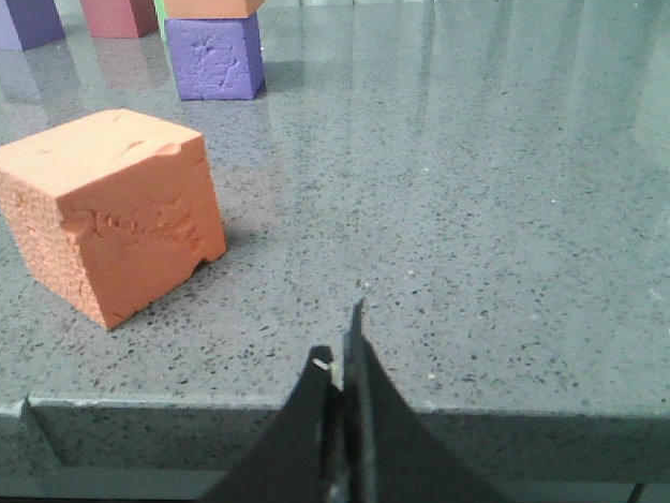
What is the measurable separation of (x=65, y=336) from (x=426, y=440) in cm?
17.3

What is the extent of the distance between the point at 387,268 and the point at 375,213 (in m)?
0.046

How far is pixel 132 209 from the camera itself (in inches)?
7.61

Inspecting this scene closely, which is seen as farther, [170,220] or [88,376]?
[170,220]

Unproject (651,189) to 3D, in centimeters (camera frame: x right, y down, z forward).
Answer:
(16.2, -3.2, 27.4)

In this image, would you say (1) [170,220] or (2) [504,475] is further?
(1) [170,220]

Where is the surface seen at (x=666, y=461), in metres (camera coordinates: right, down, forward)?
(0.108, 0.068, 0.175)

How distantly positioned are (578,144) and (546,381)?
0.195 m

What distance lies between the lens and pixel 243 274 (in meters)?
0.230

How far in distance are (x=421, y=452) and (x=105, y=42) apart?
0.623 m

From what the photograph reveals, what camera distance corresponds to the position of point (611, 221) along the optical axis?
9.91 inches

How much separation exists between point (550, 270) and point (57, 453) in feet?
0.662

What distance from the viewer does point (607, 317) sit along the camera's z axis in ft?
0.657

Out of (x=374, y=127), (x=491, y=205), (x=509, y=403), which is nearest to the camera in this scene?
(x=509, y=403)

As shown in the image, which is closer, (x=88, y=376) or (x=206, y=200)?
(x=88, y=376)

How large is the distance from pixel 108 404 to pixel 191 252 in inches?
2.73

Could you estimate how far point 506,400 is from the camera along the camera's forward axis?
172 mm

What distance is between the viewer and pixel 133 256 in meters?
0.200

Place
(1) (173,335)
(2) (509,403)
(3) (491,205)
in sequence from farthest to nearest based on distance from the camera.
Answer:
1. (3) (491,205)
2. (1) (173,335)
3. (2) (509,403)

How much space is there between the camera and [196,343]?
7.81 inches

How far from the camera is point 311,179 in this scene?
0.300 m

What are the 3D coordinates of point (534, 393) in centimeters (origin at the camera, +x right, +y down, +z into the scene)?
(6.5, 4.6, 17.4)

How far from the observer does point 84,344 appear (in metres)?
0.200
